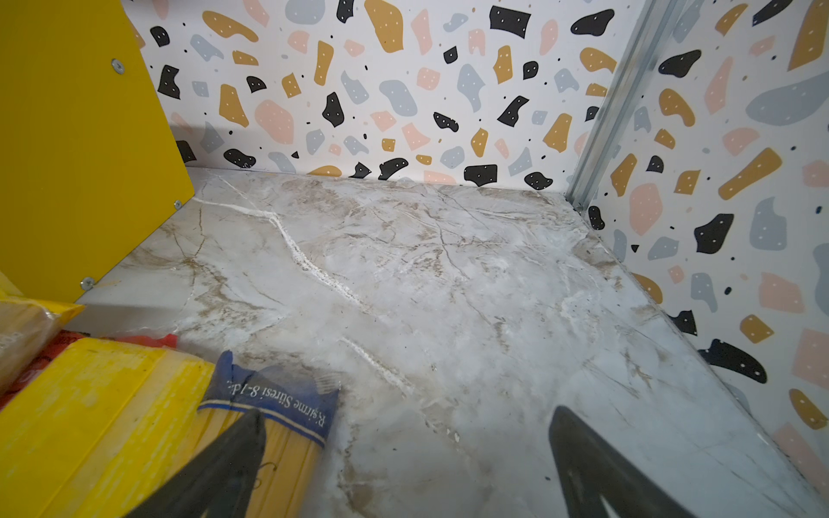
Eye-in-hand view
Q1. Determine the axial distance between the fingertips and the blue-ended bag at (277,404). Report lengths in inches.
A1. approx. 1.7 inches

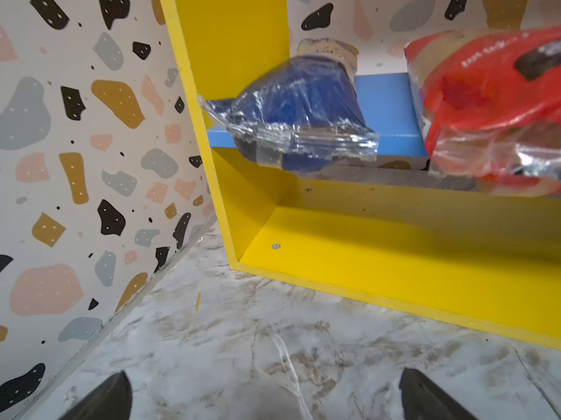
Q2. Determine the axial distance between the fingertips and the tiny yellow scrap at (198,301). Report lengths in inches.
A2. approx. 6.1 inches

